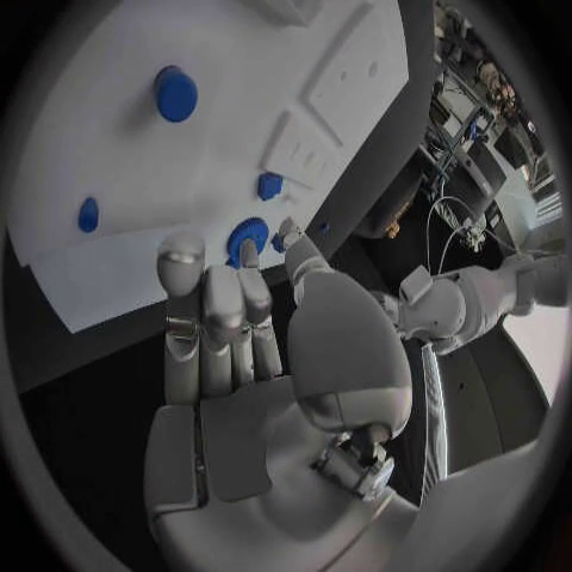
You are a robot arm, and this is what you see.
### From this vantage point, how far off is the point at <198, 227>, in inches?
Somewhere near 5.7 inches.

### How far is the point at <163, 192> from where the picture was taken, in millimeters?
The depth is 92 millimeters.

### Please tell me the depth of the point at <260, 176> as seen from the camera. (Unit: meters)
0.148 meters, roughly.

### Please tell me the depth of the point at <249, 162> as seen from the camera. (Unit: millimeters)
It's roughly 129 millimeters from the lens.

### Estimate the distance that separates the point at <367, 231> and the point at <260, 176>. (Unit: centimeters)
approx 130.2 centimeters

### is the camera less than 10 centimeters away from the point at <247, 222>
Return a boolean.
False

